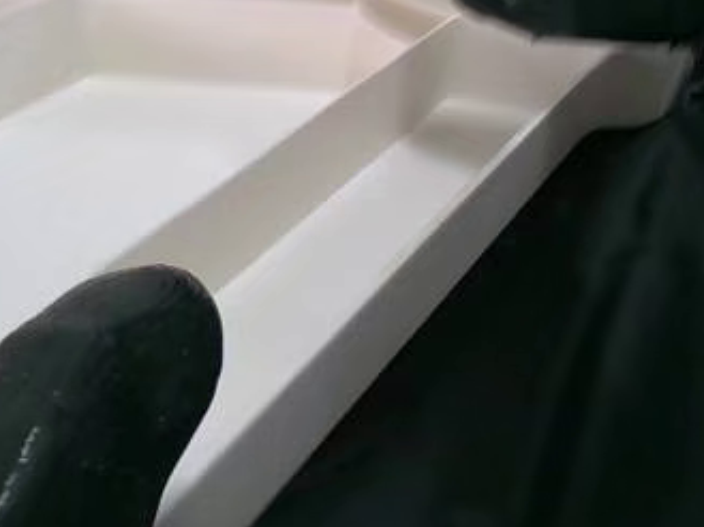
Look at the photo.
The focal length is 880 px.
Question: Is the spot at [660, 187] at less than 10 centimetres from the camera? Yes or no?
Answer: No.

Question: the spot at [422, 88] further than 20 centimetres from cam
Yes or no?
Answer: Yes.

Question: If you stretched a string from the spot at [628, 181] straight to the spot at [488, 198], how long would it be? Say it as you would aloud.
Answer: Six centimetres.

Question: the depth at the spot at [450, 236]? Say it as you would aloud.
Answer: Nineteen centimetres.

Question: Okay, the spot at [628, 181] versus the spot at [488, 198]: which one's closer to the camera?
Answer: The spot at [488, 198].

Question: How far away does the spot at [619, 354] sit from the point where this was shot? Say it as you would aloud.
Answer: Twenty centimetres.

